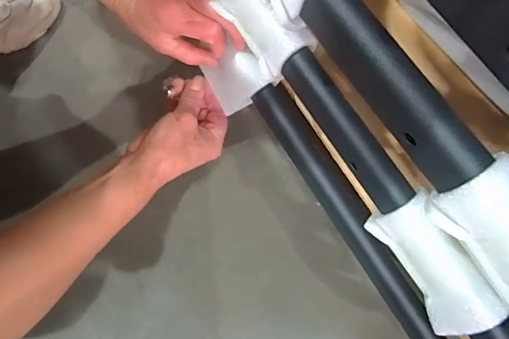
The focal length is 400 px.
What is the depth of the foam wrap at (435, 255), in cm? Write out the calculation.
Endpoints: (397, 209), (479, 333)
Real size ≈ 9.1 cm
Size in the image = √((479 − 397)² + (333 − 209)²) = 149 px
Depth = focal length × real size ÷ size in the image = 400 × 9.1 ÷ 149 = 24.4 cm
